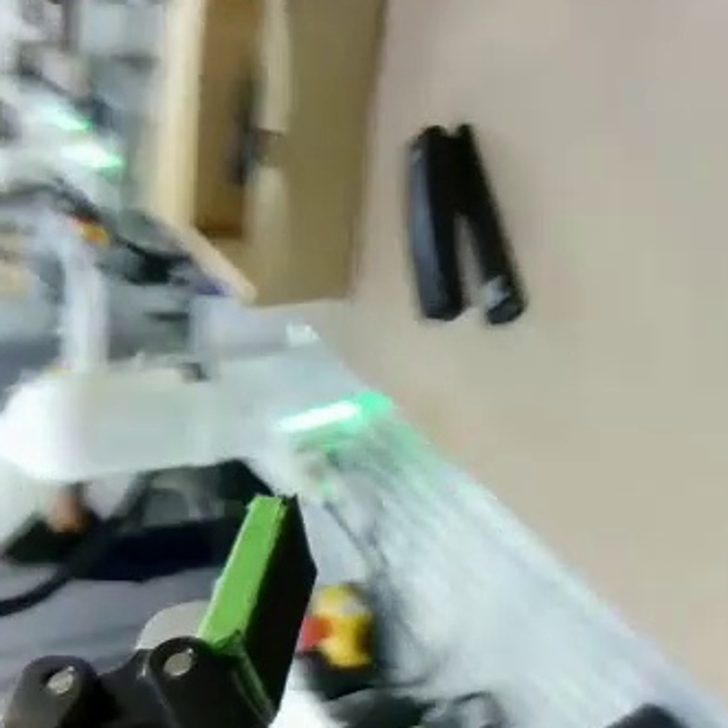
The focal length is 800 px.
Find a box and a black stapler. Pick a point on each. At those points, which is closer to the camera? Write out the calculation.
Box: pixel (271, 49), depth: about 51.3 cm
Black stapler: pixel (447, 185), depth: about 44.8 cm
Depths: 44.8 < 51.3
Closer to the camera: black stapler
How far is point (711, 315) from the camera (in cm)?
34.1
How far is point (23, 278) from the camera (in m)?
2.76
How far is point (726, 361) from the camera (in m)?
0.34
